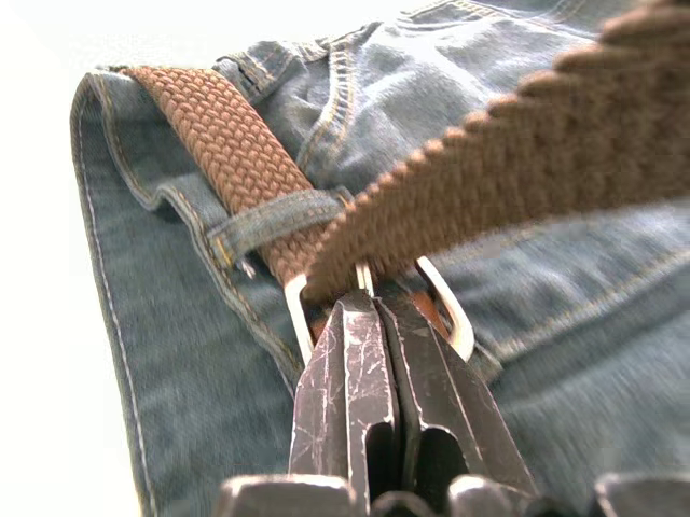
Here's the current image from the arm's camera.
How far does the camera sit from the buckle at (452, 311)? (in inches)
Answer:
4.2 inches
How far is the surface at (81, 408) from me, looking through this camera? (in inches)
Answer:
4.2 inches
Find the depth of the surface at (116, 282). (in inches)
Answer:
5.3 inches
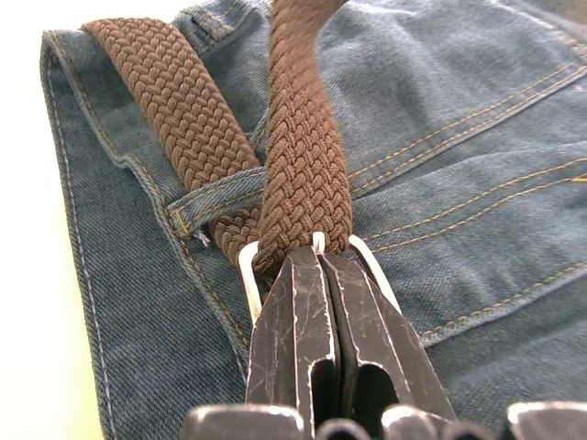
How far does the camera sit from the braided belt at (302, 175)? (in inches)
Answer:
3.9 inches
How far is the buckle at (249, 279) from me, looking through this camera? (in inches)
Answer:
3.8 inches
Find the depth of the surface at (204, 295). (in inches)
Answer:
4.5 inches
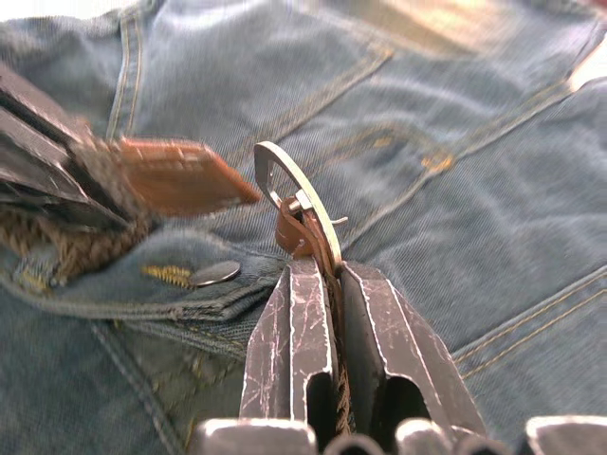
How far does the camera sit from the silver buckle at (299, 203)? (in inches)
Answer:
4.2 inches
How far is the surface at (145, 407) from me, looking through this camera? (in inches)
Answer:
5.0 inches
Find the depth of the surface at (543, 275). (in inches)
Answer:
6.8 inches
